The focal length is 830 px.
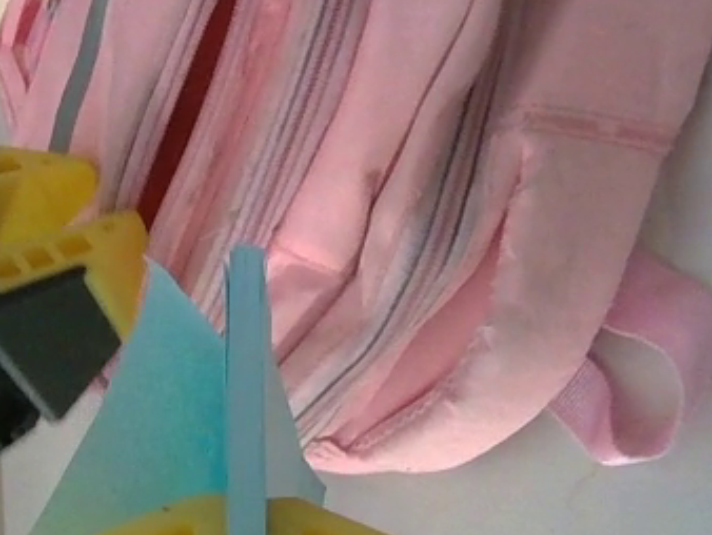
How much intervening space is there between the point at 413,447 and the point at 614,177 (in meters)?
0.102

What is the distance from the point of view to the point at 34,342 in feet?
0.789

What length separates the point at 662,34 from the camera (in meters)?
0.237

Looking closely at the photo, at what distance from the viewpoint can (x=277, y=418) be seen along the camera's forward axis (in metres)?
0.106

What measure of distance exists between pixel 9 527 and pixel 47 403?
0.610 metres

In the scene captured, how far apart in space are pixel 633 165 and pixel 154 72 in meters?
0.140

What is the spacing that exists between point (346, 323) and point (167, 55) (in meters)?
0.099

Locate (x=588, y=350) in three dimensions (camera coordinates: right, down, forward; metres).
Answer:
(0.072, 0.026, 0.271)

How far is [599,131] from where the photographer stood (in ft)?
0.770

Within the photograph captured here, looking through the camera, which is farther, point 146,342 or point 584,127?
point 584,127

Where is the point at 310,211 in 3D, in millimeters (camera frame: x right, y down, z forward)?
(-14, -16, 240)

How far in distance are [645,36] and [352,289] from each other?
0.106 metres

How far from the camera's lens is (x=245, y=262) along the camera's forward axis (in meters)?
0.093

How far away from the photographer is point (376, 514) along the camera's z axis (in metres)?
0.352

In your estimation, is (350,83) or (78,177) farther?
(78,177)

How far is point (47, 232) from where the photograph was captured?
9.83 inches

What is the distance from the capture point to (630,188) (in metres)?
0.238

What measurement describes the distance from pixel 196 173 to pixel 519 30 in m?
0.101

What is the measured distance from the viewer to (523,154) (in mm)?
232

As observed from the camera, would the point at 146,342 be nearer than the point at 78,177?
Yes

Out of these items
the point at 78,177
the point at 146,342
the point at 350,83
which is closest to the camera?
the point at 146,342

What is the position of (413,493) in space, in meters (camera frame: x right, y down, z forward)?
(0.022, 0.089, 0.334)

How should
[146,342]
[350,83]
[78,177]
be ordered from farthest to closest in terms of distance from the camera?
[78,177]
[350,83]
[146,342]
